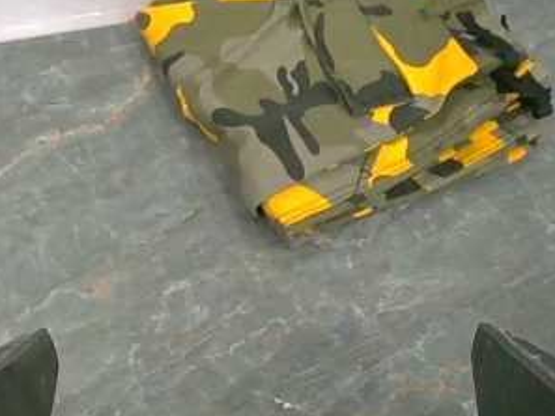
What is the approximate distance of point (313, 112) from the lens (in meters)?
0.590

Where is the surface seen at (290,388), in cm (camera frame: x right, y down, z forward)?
(0.9, 12.7, 50.5)

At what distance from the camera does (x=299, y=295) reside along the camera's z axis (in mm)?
546

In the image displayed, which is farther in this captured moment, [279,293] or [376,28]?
[376,28]

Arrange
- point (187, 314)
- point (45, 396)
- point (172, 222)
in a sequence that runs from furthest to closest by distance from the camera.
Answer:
1. point (172, 222)
2. point (187, 314)
3. point (45, 396)

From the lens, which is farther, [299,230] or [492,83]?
[492,83]

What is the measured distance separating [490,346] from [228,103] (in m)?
0.466

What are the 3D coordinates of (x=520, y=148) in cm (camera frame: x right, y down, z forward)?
(20.5, -5.0, 62.3)

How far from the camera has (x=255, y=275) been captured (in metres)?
0.552

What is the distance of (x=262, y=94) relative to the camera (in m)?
0.599

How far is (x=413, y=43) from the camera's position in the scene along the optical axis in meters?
0.640

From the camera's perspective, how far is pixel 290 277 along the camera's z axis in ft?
1.816

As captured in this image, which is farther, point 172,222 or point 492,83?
point 492,83

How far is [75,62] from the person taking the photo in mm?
654

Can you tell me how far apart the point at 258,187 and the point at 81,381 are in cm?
18.9

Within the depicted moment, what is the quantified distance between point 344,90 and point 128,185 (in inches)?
7.55

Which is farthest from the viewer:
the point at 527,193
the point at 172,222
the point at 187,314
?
the point at 527,193

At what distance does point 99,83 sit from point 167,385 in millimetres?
284

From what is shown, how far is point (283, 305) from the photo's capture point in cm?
54.0

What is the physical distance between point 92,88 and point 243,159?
0.169 metres

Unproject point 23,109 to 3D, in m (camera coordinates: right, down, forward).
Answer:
(-0.215, -0.083, 0.622)

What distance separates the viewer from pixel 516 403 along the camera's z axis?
124mm

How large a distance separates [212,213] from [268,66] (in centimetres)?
13.6
